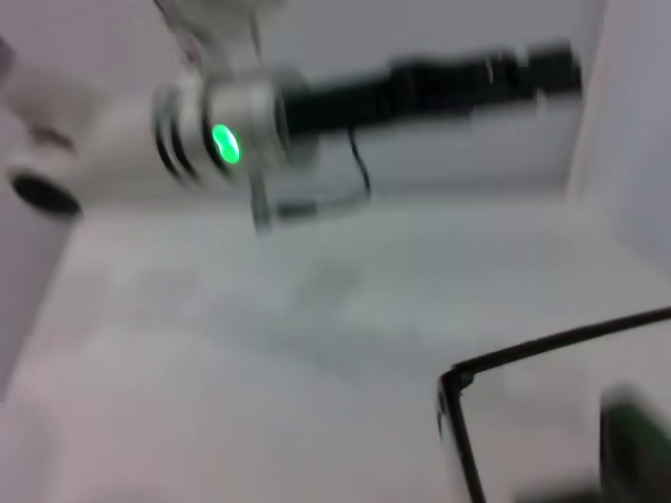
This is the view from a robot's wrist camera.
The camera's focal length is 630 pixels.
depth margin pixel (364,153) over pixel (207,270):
16.3cm
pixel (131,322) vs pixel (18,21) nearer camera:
pixel (131,322)
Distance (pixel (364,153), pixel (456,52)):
14.8cm
